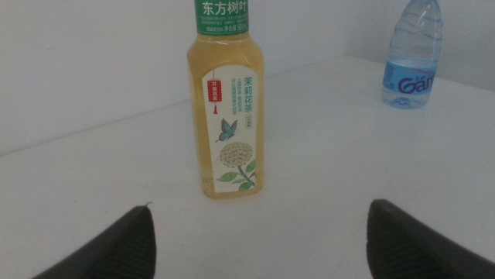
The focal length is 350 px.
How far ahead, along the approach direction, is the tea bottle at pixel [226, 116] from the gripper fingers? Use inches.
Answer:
6.6 inches in the pointing direction.
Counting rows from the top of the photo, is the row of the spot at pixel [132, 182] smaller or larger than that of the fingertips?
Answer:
The row number is smaller for the spot at pixel [132, 182].
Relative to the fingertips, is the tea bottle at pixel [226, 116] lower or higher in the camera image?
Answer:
In the camera image, the tea bottle at pixel [226, 116] appears higher than the fingertips.
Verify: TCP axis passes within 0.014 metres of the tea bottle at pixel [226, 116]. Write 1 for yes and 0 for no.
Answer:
0
